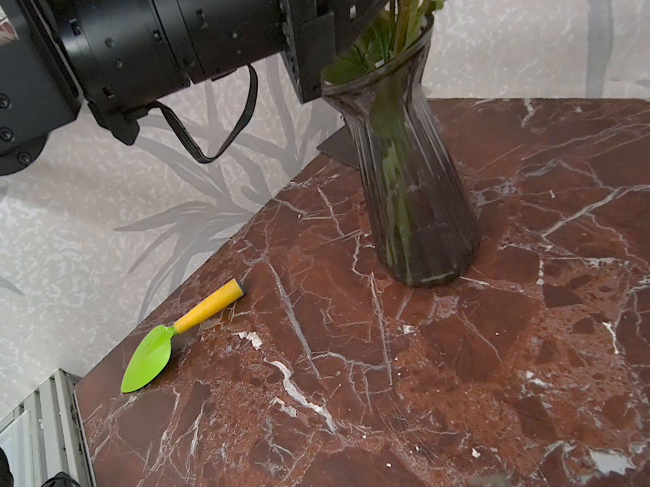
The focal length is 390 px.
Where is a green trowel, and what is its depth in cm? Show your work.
Location: (153, 353)
Edges: (121, 383), (231, 280)
Span in the image = sqrt((231 - 121)^2 + (383 - 280)^2) = 151 px
Real span ≈ 20.1 cm
Distance = focal length * real span / span in the image = 390 * 20.1 / 151 = 51.9 cm
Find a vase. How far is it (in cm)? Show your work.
Location: (421, 215)
Edges: (380, 67), (427, 285)
Span in the image = sqrt((427 - 380)^2 + (285 - 67)^2) = 223 px
Real span ≈ 19.8 cm
Distance = focal length * real span / span in the image = 390 * 19.8 / 223 = 34.6 cm
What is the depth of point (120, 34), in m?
0.189
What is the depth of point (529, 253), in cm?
37.6
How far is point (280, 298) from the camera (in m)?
0.506
